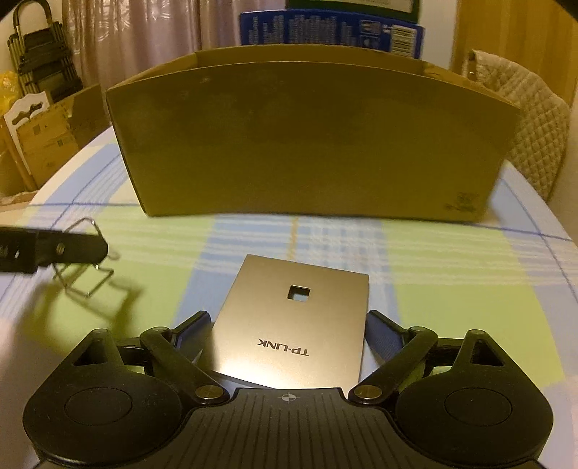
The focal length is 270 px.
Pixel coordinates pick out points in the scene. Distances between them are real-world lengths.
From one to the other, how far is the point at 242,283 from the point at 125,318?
0.091 meters

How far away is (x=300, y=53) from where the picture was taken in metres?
0.288

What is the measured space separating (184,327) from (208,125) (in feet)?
0.450

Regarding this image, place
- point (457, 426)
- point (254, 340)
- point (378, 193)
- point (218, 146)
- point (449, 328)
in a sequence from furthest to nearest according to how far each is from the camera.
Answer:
point (378, 193)
point (218, 146)
point (449, 328)
point (254, 340)
point (457, 426)

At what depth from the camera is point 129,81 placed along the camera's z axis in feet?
0.549

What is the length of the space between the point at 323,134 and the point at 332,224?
0.257ft

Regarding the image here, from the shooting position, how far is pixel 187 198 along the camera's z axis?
0.220m

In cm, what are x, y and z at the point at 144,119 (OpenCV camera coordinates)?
(-10.7, -9.7, 16.3)

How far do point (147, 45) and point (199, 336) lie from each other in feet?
5.478

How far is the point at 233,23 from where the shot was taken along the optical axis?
0.964 metres

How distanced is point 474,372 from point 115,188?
35.8 centimetres

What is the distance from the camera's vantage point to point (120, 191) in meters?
0.270

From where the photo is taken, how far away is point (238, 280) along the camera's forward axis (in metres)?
0.155

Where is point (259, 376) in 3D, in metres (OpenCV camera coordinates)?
(-0.014, 0.059, 0.117)

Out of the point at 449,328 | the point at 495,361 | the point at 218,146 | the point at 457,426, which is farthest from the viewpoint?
the point at 218,146

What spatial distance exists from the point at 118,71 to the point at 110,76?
0.082 m

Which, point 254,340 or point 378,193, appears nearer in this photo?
point 254,340

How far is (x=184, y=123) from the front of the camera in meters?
0.168

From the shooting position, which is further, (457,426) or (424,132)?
(424,132)

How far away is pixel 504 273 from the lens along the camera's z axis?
18.2cm

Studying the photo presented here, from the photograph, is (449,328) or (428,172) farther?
(428,172)

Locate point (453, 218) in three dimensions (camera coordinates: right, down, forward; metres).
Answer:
(0.157, -0.030, 0.223)

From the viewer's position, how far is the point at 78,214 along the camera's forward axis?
24.3cm
